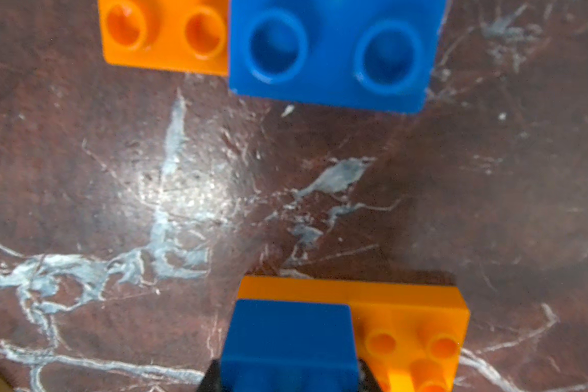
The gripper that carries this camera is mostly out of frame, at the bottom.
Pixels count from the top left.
Tell me the sideways distance I'd have to cover to line up with the long orange base brick at (408, 319). Reply in plain English. -> Something like 1.3 inches to the right.
which direction should the robot hand go, and how much, to face the blue square brick at (290, 335) straight on
Reply in plain English. -> Slide 0.0 inches to the right and 0.7 inches up.
What's the image-vertical offset of the long orange base brick at (408, 319) from the gripper's line in the wrist camera? Reply in plain English. -> Go 0.5 inches up.
How far away from the viewer does the long orange base brick at (408, 319) sit? Reply in plain English. -> Approximately 3.7 inches.
